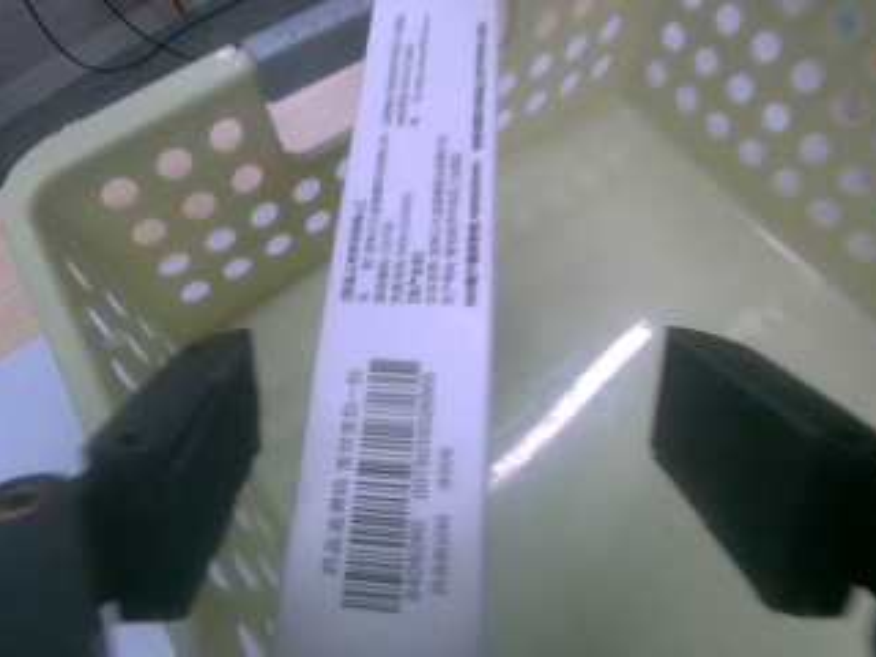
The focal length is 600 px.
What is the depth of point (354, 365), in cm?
9.4
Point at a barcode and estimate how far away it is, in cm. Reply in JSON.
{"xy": [373, 568], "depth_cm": 8.1}
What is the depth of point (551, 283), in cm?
20.1
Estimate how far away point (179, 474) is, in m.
0.07
